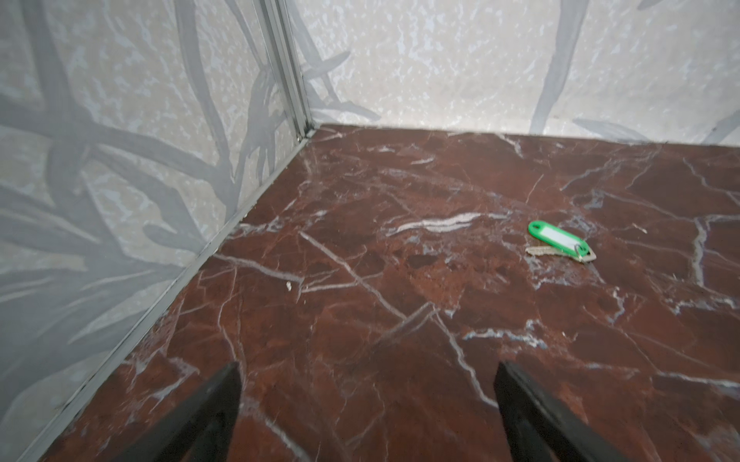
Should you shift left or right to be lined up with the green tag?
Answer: Right.
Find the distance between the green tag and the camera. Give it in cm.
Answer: 23.5 cm.
